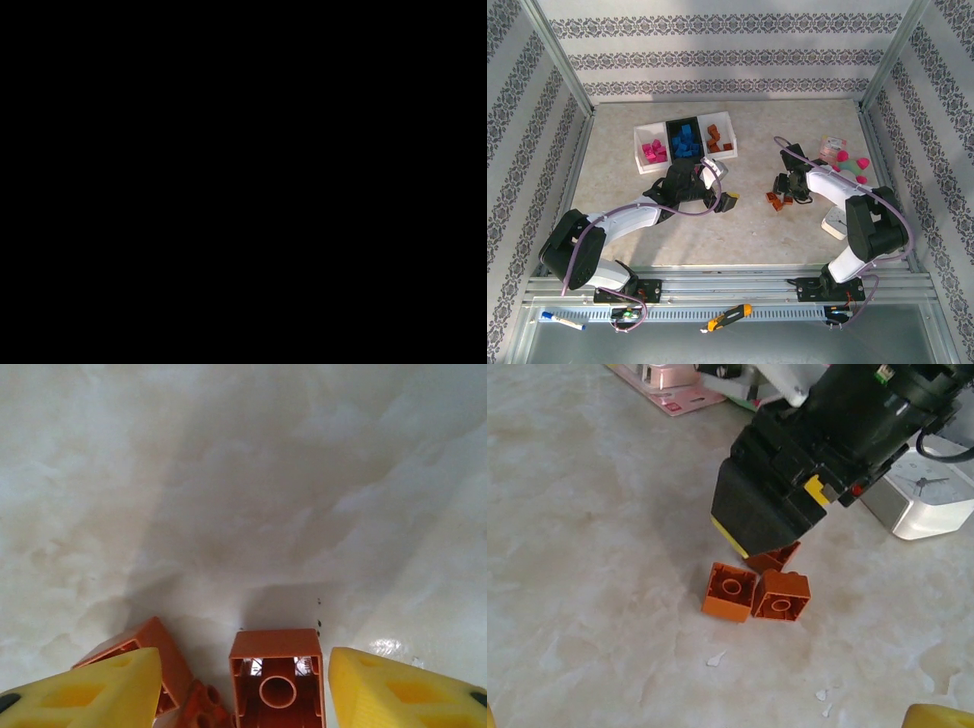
* **the white clock at 921,494 distance from fingertips:** 0.351 meters.
* **hand lateral shift for the pink-white packet at 664,371:** Left 0.036 meters.
* **required vertical TCP shift to the pink-white packet at 664,371, wrist frame:** Up 0.077 meters.
